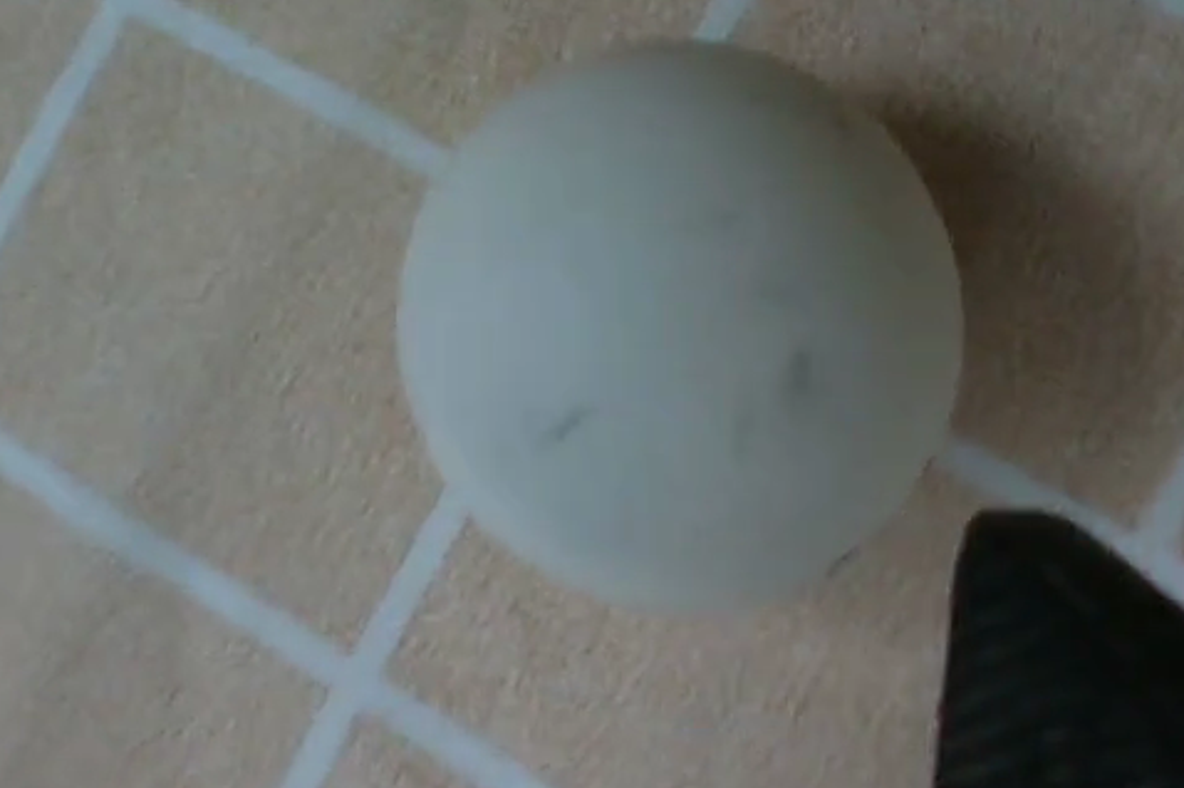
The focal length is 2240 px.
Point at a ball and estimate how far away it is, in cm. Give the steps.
Position in the image: (674, 303)
Endpoints: (446, 167), (913, 485)
Size in the image = √((913 - 446)² + (485 - 167)²) = 565 px
Real size ≈ 3.8 cm
Depth = focal length · real size / size in the image = 2240 · 3.8 / 565 = 15.1 cm
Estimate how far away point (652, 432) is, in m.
0.146
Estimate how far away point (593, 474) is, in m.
0.148
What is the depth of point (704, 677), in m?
0.177
